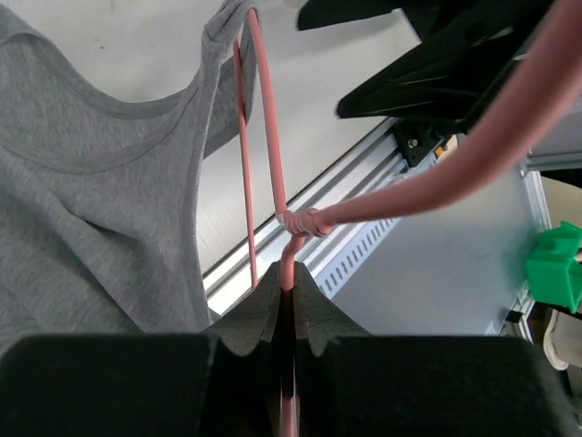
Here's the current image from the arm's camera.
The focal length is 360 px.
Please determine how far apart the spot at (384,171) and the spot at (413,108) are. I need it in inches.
11 inches

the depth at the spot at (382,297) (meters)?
0.50 meters

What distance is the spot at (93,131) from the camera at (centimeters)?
28 centimeters

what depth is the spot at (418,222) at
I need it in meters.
0.55 meters

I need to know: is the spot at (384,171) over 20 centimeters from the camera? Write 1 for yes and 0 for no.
1

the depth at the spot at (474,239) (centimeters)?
65 centimeters

